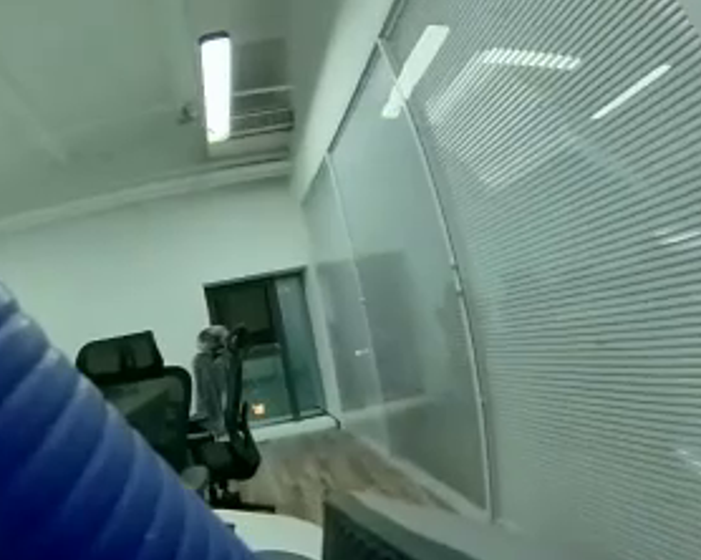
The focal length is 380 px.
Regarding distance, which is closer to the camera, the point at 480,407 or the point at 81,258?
the point at 480,407

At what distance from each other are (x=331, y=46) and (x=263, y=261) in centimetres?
264.2

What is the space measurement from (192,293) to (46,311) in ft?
6.417

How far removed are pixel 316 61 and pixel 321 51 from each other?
18.1 centimetres

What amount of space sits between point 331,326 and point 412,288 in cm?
204.4

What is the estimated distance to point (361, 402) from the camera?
3655mm

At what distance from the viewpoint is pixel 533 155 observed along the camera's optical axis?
1.376 m

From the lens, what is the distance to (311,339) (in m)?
4.936

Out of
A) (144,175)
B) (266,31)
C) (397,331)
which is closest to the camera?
(397,331)

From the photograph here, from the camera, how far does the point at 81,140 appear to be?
11.702 ft

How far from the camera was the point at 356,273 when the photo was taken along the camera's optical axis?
329.6cm

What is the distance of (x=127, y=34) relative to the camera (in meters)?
2.693

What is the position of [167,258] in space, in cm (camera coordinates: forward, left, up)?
(427.3, 218.7, 29.0)

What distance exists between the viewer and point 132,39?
2.769m

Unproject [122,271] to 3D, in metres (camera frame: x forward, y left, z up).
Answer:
(4.078, 2.740, 0.144)

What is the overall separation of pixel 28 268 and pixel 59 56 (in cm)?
275.6

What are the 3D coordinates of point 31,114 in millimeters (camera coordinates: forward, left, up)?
(2786, 3040, 1799)

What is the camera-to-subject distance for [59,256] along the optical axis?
12.592 feet

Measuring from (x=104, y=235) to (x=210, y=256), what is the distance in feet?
4.612

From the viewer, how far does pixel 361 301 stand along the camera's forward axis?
3.306m

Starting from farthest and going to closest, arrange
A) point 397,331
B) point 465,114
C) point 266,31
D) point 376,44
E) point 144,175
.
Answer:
point 144,175
point 266,31
point 397,331
point 376,44
point 465,114

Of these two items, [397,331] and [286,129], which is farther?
[286,129]

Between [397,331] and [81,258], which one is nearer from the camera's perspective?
[397,331]
